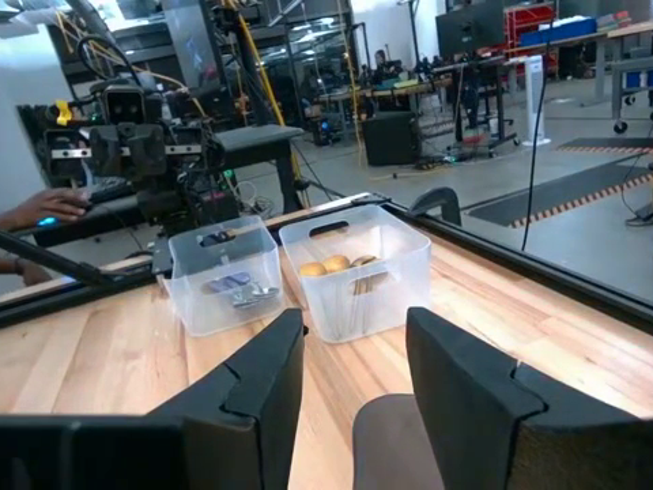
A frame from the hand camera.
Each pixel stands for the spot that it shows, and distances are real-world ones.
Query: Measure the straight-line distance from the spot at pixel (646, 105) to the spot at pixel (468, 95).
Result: 177.9 cm
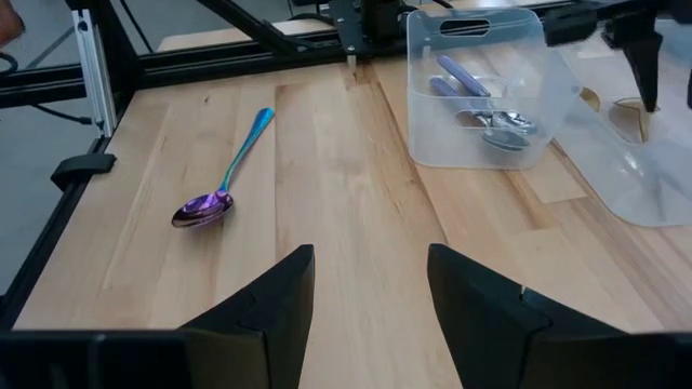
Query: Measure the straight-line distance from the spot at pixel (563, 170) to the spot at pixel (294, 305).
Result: 34.1 cm
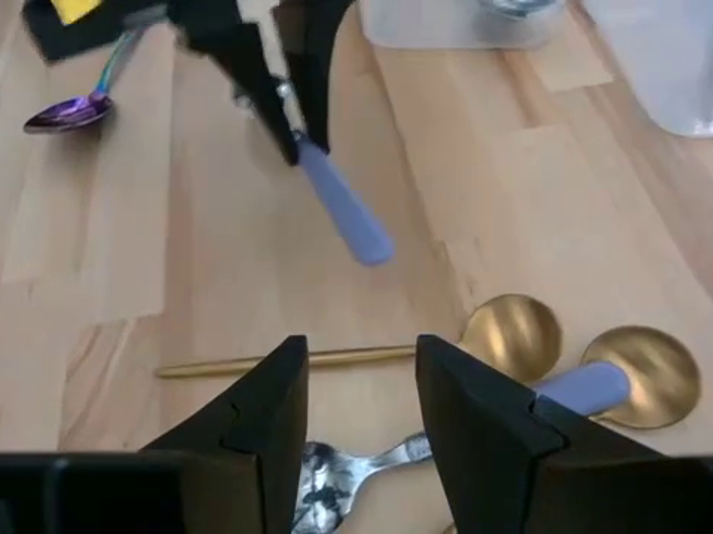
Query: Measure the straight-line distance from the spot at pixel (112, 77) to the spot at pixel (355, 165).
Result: 19.6 cm
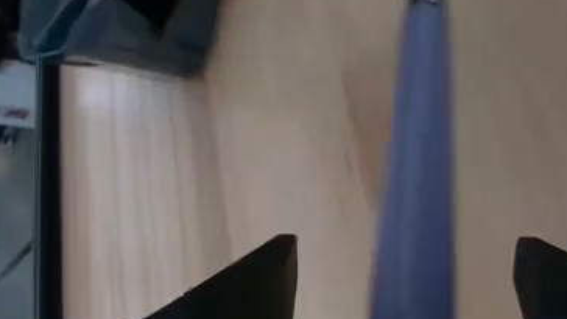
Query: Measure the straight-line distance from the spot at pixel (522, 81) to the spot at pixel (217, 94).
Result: 20.7 cm
